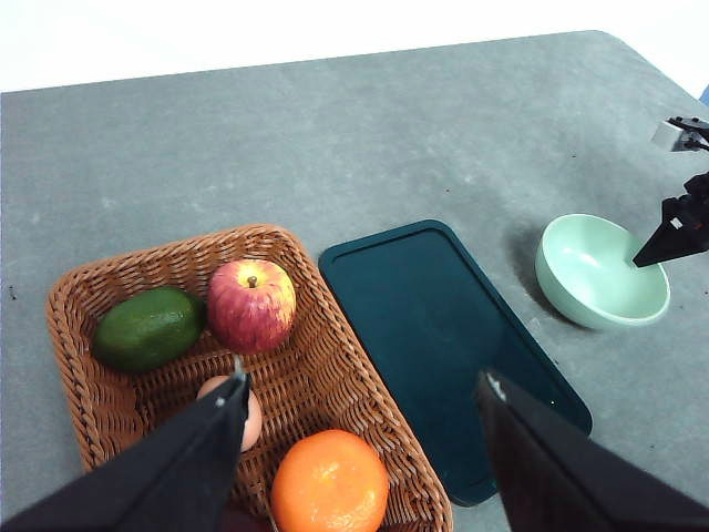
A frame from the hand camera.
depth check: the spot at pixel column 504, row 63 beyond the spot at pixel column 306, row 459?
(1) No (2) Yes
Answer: 2
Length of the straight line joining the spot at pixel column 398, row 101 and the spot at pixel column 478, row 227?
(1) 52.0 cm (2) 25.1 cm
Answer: 2
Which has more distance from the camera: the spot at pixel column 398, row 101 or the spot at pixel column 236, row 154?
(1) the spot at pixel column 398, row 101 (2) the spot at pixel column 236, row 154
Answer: 1
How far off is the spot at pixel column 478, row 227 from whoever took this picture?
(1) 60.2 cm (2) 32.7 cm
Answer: 1
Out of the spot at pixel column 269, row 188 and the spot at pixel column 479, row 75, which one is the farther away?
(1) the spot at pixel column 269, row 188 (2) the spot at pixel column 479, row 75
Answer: 2
